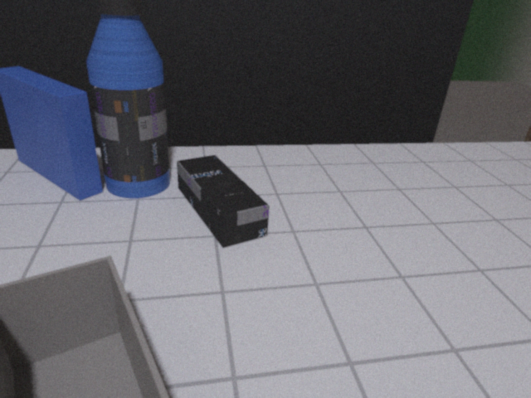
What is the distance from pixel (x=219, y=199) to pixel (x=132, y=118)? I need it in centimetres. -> 9.0 centimetres
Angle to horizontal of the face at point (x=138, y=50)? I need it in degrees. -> 65 degrees
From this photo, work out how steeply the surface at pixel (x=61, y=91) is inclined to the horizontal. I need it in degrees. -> 1 degree
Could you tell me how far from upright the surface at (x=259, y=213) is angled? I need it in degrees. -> 0 degrees
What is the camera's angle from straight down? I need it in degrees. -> 61 degrees
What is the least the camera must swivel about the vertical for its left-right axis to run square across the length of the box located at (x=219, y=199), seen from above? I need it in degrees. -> 31 degrees
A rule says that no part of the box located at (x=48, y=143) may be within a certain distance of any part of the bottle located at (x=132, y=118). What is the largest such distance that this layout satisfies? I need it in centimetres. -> 0.4 centimetres
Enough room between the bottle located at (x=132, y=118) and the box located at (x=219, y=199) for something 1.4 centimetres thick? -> nope
